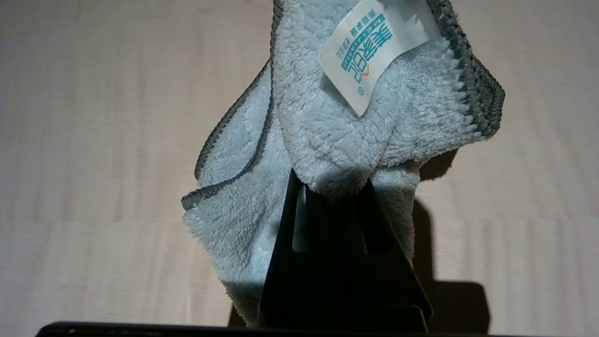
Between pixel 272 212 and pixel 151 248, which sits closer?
pixel 272 212

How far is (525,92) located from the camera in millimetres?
186

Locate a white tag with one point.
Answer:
(371, 51)

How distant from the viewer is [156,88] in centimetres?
23.2

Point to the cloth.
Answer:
(337, 121)

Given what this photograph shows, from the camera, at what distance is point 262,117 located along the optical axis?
0.123m

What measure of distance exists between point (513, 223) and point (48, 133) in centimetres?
32.0

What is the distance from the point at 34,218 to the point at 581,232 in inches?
13.36

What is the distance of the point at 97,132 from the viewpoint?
0.230 m

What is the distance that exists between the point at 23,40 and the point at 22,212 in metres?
0.144

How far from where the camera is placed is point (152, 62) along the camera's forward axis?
235mm

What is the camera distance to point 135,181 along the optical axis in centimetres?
21.7

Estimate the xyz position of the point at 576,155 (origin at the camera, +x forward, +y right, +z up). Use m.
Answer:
(0.171, 0.156, 0.010)

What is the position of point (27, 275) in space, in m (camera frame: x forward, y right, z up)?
(0.202, -0.183, -0.069)

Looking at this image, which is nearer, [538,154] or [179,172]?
[538,154]

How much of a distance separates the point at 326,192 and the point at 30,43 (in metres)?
0.293

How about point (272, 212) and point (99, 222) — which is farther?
point (99, 222)

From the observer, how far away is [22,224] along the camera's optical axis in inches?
8.25

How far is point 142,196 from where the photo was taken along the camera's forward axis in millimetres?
211
